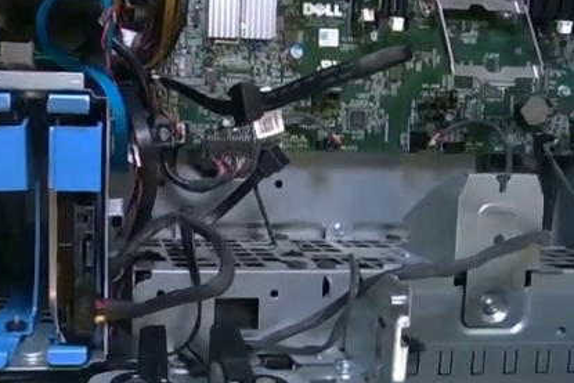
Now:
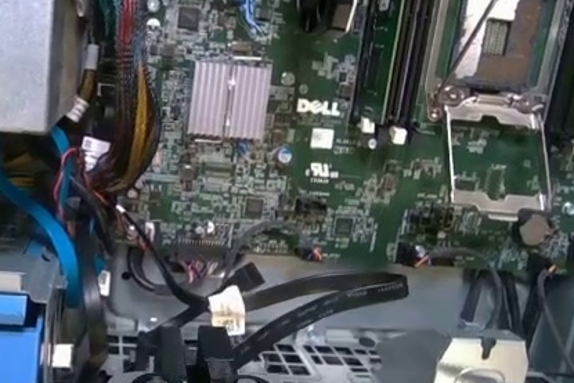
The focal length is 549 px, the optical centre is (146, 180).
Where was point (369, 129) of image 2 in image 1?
[370, 17]
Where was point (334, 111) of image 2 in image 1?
[336, 12]
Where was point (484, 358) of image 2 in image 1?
[502, 192]
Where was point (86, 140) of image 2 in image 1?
[121, 31]
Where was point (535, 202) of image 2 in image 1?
[530, 72]
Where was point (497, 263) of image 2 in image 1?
[505, 147]
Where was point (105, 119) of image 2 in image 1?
[136, 18]
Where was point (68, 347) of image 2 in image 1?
[118, 201]
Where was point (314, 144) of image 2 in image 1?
[322, 43]
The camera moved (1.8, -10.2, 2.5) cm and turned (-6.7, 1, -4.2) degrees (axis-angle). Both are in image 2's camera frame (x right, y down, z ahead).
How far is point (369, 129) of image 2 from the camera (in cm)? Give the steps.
In image 1: (370, 17)
Lens distortion: small
Corrected for the turn = (370, 17) rotated by (6.7, -1, 4.2) degrees = (382, -37)
Parallax in y = -37 - 129 = -166 px
Pixels from centre = -37 - 180 = -217 px
Depth = (focal length * move down - pixels from centre * move ahead) / parallax = (549 * (-10.2) - (-217) * 2.5) / (-166) = (-5599.8 - (-542.5)) / (-166) = -5057.3 / (-166) = 30.5 cm
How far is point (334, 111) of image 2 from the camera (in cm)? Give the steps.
In image 1: (336, 12)
Lens distortion: small
Corrected for the turn = (336, 12) rotated by (6.7, -1, 4.2) degrees = (348, -45)
Parallax in y = -45 - 111 = -156 px
Pixels from centre = -45 - 180 = -225 px
Depth = (focal length * move down - pixels from centre * move ahead) / parallax = (549 * (-10.2) - (-225) * 2.5) / (-156) = (-5599.8 - (-562.5)) / (-156) = -5037.3 / (-156) = 32.3 cm
